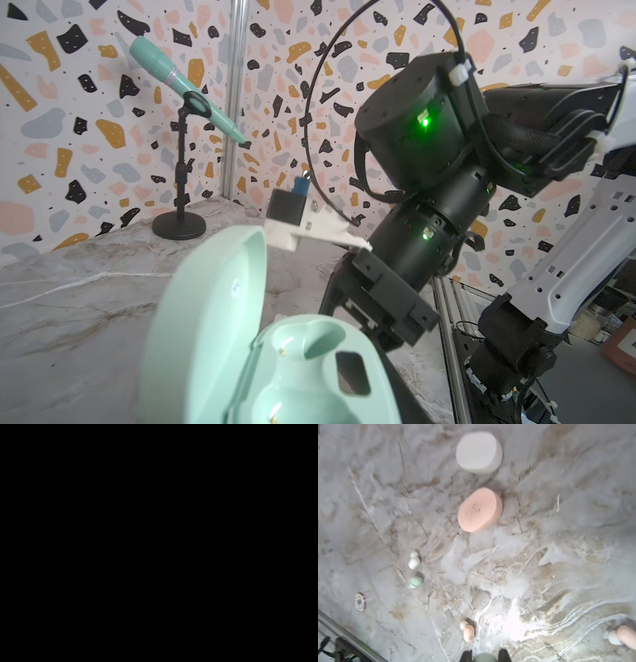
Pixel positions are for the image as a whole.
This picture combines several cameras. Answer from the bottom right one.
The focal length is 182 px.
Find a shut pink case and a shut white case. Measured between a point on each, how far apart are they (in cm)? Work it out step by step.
Shut pink case: at (480, 509), depth ≈ 22.1 cm
Shut white case: at (478, 451), depth ≈ 22.0 cm
Gap in the image plane ≈ 6.6 cm
Depth gap = 22.1 - 22.0 = 0.1 cm
Total distance = sqrt(gap in the image plane^2 + depth gap^2) = sqrt(6.6^2 + 0.1^2) = 6.6 cm
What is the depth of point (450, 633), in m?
0.286
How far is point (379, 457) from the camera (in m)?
0.355
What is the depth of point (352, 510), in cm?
41.1
